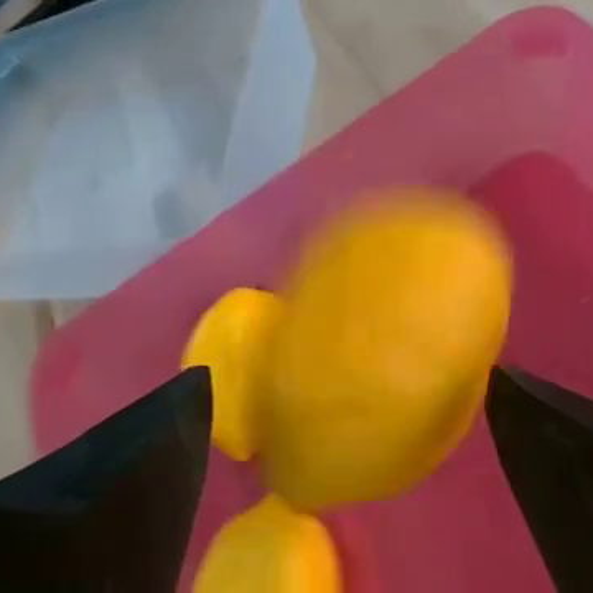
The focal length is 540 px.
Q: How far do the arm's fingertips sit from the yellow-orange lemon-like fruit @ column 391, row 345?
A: The gap is 1.1 centimetres.
